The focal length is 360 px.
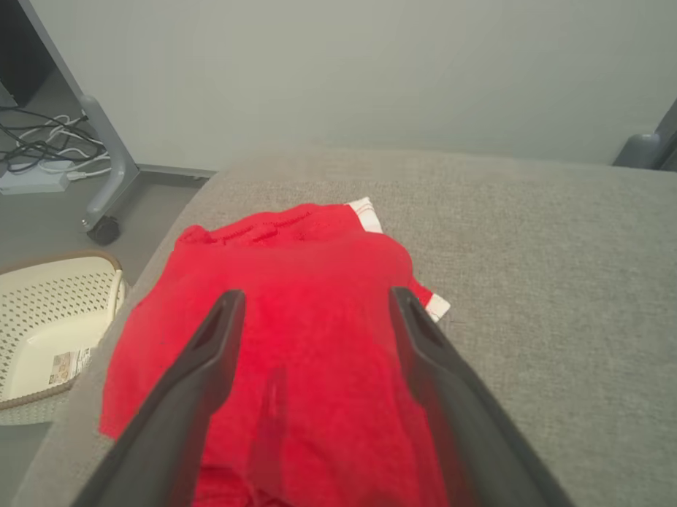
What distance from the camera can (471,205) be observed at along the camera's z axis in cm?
26.5

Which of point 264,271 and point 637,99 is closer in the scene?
point 264,271

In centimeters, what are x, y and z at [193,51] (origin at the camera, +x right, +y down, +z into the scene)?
(-23.8, -33.1, 58.6)

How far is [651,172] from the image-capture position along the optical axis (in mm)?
285

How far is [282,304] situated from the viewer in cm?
15.8

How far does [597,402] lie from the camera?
166 millimetres

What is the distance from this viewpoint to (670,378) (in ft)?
0.560

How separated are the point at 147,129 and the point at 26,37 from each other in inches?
38.09

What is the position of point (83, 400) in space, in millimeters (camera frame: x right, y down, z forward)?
(-146, 84, 192)

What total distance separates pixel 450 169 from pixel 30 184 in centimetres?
109.0

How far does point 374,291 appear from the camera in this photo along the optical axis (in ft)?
0.551

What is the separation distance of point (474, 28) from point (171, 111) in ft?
1.771

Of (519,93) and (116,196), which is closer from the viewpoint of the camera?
(519,93)

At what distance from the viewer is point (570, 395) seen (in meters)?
0.169

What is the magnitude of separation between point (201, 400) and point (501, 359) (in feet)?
0.532

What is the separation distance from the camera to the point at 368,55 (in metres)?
0.528

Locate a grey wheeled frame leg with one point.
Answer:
(120,175)

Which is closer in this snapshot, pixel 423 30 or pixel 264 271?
pixel 264 271
